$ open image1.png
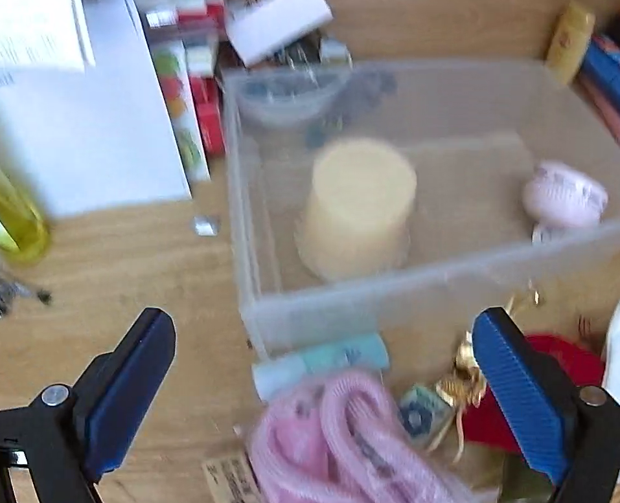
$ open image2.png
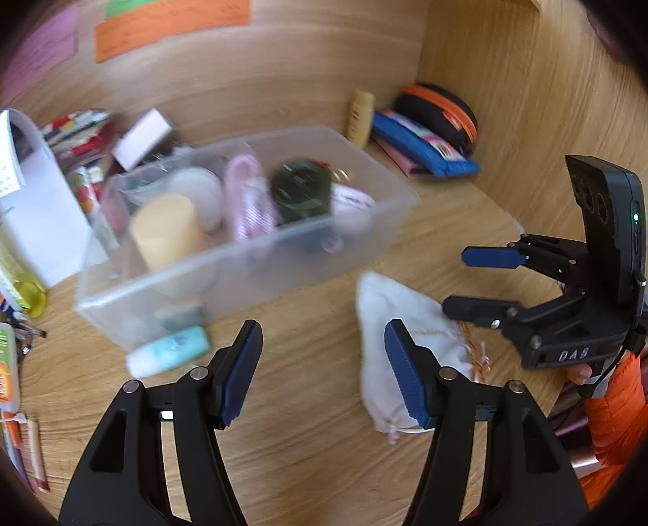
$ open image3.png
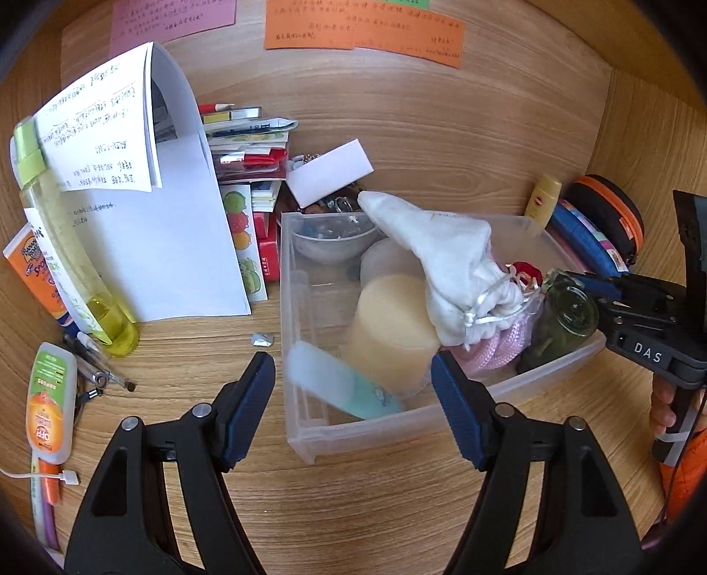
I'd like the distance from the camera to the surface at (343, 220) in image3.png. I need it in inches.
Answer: About 8.3in.
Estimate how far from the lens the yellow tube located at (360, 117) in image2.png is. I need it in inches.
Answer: About 13.6in.
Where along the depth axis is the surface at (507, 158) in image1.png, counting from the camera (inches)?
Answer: About 11.9in.
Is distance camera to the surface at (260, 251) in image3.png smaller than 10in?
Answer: Yes.
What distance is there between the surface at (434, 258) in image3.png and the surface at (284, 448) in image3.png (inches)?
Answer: About 5.8in.
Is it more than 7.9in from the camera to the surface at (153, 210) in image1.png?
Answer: Yes.
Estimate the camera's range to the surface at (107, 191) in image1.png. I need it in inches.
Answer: About 10.3in.
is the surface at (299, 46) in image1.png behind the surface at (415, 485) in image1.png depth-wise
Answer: Yes.
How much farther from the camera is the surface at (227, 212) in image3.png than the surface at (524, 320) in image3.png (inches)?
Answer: About 1.5in.
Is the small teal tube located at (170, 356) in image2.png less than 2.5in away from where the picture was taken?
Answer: No.
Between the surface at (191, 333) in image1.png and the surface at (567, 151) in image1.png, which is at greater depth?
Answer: The surface at (567, 151) in image1.png.
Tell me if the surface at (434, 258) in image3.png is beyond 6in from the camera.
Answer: No.
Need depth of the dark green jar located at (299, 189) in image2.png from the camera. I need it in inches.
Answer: About 5.5in.
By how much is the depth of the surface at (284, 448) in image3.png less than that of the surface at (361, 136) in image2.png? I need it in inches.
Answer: 8.6in.
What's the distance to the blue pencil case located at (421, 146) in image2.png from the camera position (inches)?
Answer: About 11.9in.
